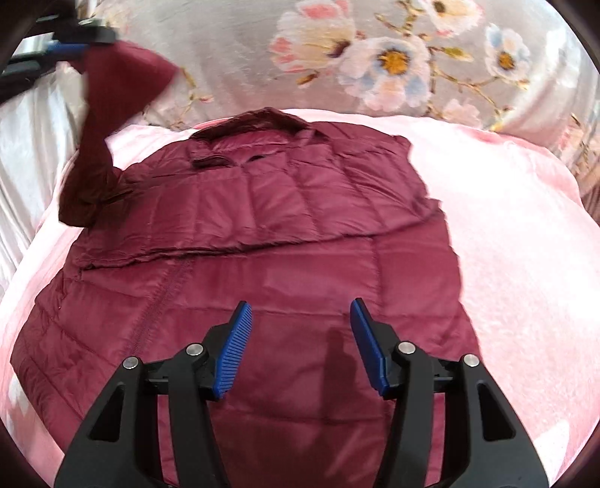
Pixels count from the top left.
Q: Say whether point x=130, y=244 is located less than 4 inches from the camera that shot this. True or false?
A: false
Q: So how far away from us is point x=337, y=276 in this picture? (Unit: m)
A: 0.176 metres
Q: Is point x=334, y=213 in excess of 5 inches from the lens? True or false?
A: true
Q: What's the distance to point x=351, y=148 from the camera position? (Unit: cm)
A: 27.4 centimetres
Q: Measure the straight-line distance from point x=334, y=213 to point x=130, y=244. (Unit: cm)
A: 23.0 centimetres
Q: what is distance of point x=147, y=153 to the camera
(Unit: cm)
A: 42.4 centimetres
